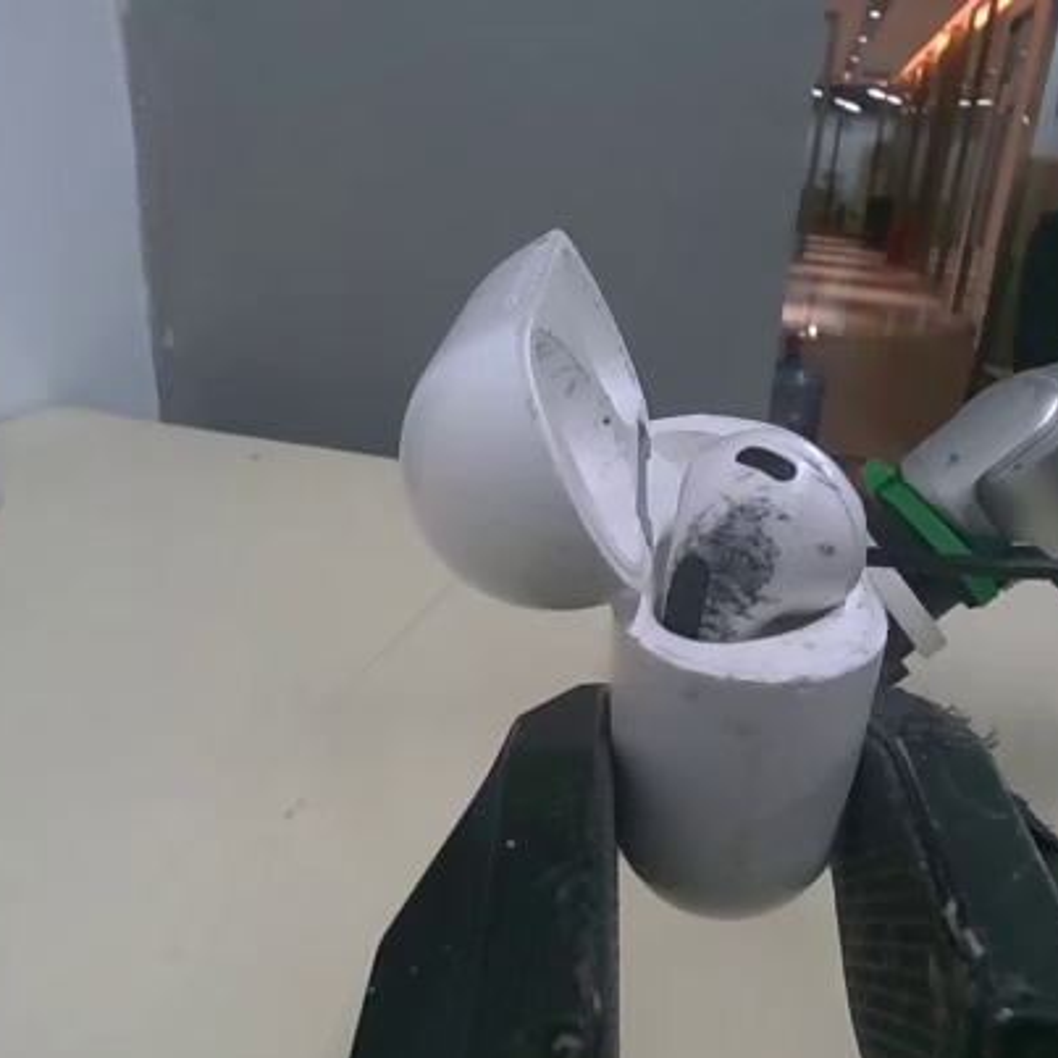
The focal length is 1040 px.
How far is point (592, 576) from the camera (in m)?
0.073
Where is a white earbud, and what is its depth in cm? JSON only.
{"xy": [767, 557], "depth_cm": 7.2}
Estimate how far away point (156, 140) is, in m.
0.788
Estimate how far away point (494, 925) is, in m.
0.064
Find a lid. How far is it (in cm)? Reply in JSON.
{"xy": [526, 413], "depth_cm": 6.8}
